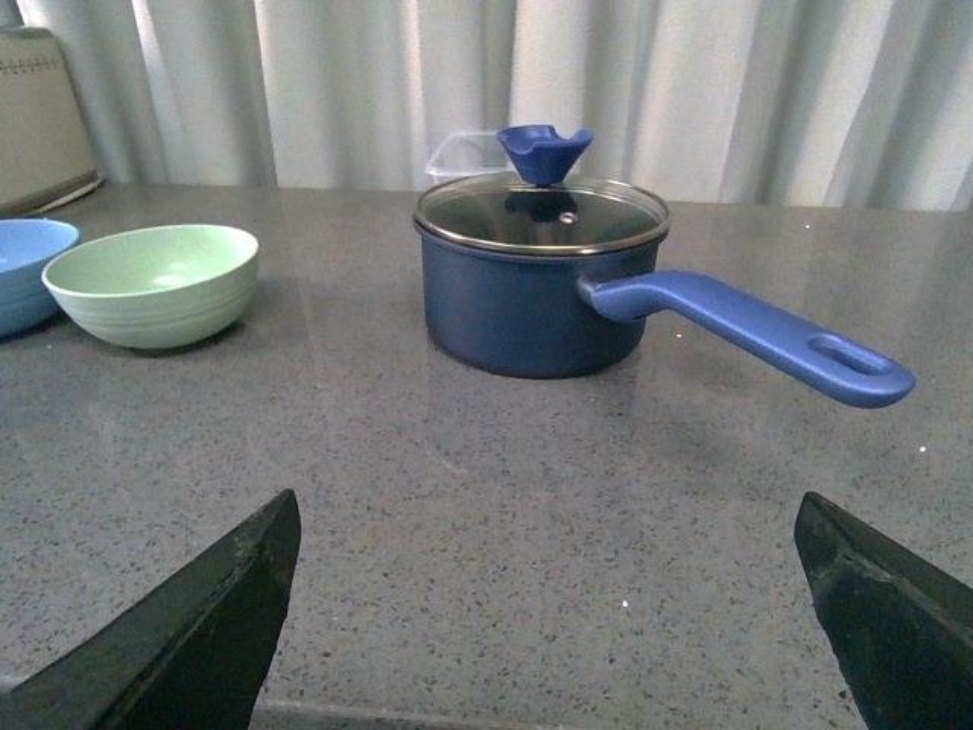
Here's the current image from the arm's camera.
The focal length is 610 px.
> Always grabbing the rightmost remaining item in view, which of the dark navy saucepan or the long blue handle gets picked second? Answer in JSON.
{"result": "the dark navy saucepan"}
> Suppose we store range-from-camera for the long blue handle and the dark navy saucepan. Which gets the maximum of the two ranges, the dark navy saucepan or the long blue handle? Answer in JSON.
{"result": "the dark navy saucepan"}
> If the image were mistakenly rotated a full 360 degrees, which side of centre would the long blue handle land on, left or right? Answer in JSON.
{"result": "right"}
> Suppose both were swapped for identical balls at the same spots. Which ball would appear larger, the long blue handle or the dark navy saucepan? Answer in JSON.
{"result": "the long blue handle"}
